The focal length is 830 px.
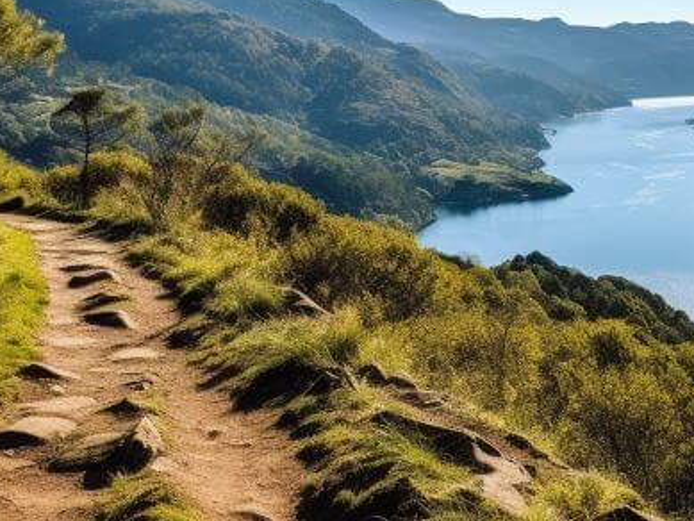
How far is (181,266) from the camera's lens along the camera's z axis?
11968 mm

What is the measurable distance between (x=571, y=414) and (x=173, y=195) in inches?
495

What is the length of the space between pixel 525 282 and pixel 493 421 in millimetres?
28960

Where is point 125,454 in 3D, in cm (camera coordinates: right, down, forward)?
(-129, 118, 559)

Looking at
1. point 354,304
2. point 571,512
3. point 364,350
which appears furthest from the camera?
point 354,304

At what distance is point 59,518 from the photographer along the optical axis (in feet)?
16.1

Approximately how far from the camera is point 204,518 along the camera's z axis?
4.75 metres

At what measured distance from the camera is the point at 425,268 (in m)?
12.7

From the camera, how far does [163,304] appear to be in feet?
35.5

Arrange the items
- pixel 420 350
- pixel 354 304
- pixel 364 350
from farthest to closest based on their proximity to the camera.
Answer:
pixel 354 304 → pixel 420 350 → pixel 364 350

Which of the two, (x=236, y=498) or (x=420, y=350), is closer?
(x=236, y=498)

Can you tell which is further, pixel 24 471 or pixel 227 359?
pixel 227 359

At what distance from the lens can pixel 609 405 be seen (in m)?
7.51

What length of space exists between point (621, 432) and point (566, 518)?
10.00 feet

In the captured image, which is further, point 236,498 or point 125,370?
point 125,370

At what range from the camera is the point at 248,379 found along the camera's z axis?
736 centimetres

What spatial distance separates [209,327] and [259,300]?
61 cm

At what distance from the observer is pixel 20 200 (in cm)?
2301

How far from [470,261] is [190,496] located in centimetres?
2401

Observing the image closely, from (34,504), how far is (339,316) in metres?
3.73

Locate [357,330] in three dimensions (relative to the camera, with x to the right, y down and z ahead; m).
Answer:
(0.14, 0.64, 7.71)

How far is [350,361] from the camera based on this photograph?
7275 mm

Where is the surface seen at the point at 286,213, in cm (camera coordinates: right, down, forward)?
(-107, -94, 1714)
